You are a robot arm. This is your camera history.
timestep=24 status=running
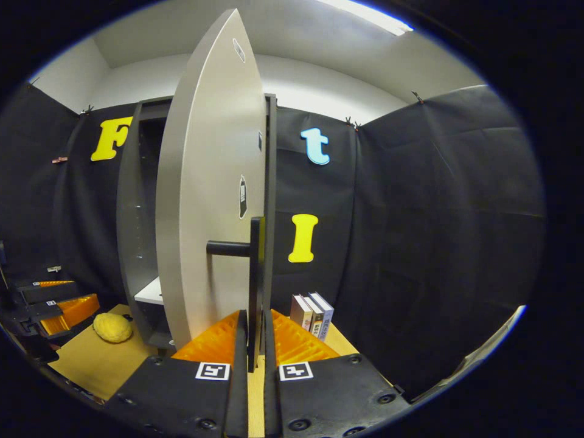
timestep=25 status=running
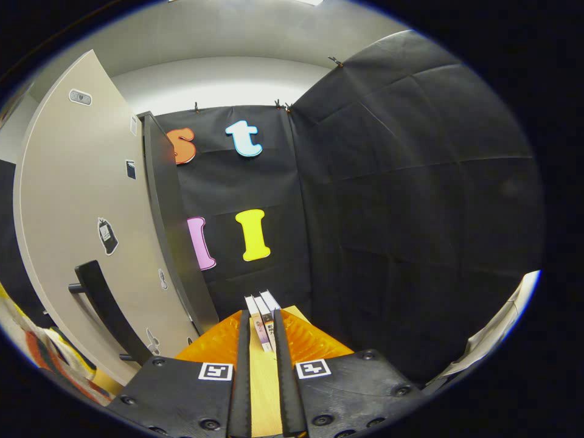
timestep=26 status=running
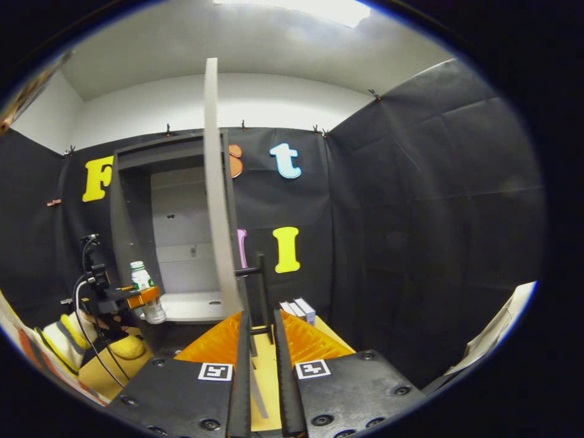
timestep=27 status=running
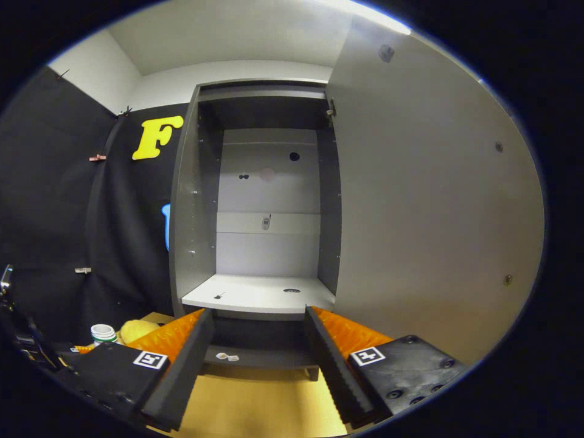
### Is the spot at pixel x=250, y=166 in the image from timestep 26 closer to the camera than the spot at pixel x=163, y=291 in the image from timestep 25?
No

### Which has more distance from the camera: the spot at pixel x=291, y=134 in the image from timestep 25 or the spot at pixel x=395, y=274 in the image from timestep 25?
spot at pixel x=291, y=134 in the image from timestep 25

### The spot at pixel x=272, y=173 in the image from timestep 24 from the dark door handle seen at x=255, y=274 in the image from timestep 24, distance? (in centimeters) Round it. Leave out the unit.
36

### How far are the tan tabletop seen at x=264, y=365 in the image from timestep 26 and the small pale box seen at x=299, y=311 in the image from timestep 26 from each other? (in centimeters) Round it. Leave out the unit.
30

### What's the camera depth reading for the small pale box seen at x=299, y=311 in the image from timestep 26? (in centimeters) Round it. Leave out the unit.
67

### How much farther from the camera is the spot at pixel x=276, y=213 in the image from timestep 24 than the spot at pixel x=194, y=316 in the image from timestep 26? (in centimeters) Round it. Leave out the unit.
56

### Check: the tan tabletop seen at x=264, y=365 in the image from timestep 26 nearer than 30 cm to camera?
No

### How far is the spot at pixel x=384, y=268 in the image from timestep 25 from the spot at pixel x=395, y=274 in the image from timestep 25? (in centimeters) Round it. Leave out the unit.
6

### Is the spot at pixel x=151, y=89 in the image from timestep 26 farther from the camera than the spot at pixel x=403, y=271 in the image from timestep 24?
Yes

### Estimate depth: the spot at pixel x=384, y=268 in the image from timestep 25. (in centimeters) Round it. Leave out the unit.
74

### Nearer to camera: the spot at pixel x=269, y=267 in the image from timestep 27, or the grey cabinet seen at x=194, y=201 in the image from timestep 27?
grey cabinet seen at x=194, y=201 in the image from timestep 27

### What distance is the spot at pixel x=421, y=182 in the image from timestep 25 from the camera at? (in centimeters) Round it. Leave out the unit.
55

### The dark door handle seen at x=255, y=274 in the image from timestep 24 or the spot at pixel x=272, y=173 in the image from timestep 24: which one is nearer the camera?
dark door handle seen at x=255, y=274 in the image from timestep 24

